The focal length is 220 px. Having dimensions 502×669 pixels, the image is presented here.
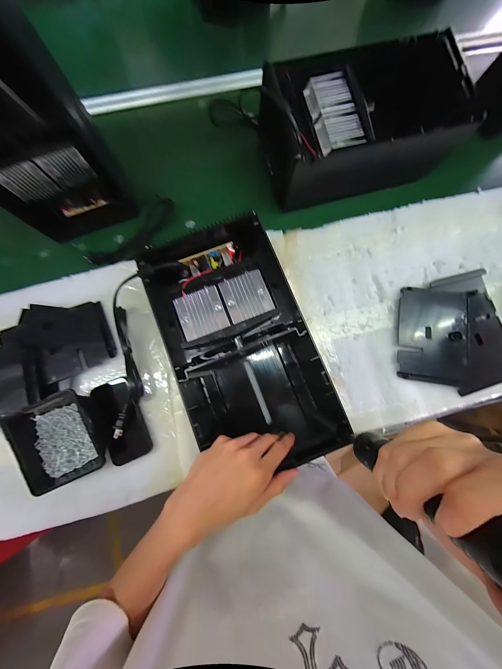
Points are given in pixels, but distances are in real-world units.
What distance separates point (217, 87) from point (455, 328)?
2.550ft

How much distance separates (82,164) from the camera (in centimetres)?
38.9

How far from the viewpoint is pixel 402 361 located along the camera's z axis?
0.423 meters

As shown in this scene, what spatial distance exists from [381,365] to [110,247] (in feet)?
2.048

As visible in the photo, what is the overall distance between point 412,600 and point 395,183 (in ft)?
2.233

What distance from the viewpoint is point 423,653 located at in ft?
0.573

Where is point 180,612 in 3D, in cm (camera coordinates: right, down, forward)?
(-8.0, 31.6, 24.8)

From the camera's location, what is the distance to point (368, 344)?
0.435 m

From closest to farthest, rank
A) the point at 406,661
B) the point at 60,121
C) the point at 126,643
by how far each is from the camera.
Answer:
the point at 406,661 → the point at 126,643 → the point at 60,121

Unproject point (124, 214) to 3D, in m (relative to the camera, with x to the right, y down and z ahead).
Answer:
(-0.287, -0.273, 0.496)

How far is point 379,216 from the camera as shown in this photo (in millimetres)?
469

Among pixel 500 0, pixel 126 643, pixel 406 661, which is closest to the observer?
pixel 406 661

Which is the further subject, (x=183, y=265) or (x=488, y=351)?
(x=488, y=351)

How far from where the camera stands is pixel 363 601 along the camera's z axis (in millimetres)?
214

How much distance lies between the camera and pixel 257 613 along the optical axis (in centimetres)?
22.9

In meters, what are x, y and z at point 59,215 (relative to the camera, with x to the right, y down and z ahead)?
(-0.409, -0.253, 0.466)

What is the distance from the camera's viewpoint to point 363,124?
1.285 ft

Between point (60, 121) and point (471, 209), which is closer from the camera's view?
point (60, 121)

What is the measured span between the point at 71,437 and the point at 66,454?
2.7cm

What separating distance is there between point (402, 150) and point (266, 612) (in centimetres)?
70.4

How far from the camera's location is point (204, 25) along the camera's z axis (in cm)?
65.1

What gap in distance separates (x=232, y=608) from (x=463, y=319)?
57.1 cm

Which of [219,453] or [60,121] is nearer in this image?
[219,453]
